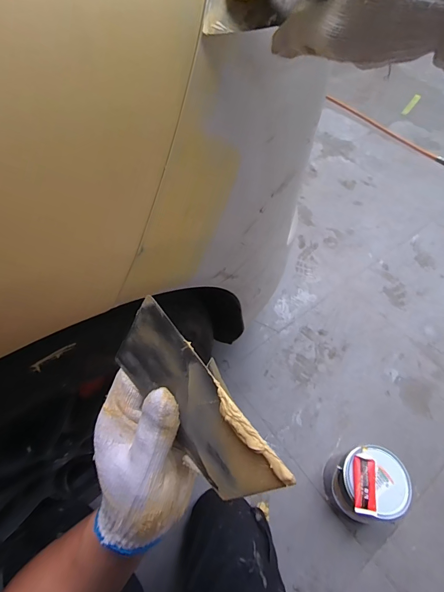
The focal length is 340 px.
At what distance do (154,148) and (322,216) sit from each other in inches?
50.51

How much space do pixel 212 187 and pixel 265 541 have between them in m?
0.720

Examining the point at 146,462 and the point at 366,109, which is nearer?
the point at 146,462

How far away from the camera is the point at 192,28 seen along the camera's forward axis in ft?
0.768

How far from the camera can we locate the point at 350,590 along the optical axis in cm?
78.2

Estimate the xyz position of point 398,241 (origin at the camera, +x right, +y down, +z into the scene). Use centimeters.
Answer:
(74.1, -23.1, 142.4)

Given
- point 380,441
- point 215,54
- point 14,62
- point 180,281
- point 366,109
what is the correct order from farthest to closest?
point 366,109 → point 380,441 → point 180,281 → point 215,54 → point 14,62

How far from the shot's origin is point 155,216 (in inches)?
11.05

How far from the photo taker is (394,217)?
1.481 m

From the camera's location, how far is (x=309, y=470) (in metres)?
0.910

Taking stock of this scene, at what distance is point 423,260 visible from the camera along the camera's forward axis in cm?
140.1

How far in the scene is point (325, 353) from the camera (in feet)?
3.653

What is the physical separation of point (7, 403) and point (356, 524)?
87.2cm

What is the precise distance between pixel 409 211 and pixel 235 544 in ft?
4.784

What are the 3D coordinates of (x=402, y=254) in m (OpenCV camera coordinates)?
(0.746, -0.169, 1.398)

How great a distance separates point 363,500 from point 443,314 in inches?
34.65

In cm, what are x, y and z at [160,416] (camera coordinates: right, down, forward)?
(-4.0, 7.8, 21.8)

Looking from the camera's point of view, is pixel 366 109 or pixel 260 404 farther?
pixel 366 109

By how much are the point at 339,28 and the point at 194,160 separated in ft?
0.433

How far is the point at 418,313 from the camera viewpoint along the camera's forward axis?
1229 millimetres

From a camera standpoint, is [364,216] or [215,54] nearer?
[215,54]

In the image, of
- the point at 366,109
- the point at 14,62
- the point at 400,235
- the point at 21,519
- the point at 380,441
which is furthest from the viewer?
the point at 366,109

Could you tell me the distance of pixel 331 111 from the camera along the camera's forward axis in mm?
1793
